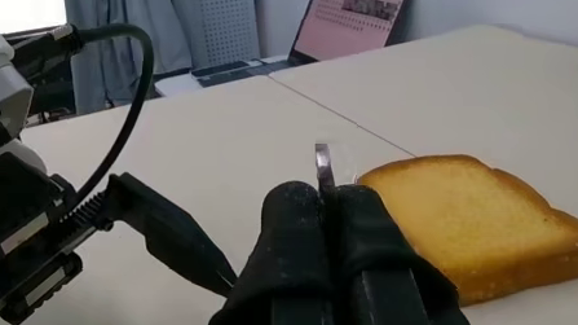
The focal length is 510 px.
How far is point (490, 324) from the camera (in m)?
0.258
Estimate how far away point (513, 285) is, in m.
0.275
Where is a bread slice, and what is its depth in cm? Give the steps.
Position in the image: (468, 215)
Endpoints: (380, 167), (553, 283)
Span in pixels = √((553 - 380)² + (283 - 167)²) = 208 px
Real span ≈ 13.4 cm
Depth = focal length · real span / span in pixels = 510 · 13.4 / 208 = 32.9 cm
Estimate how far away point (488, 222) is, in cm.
30.3
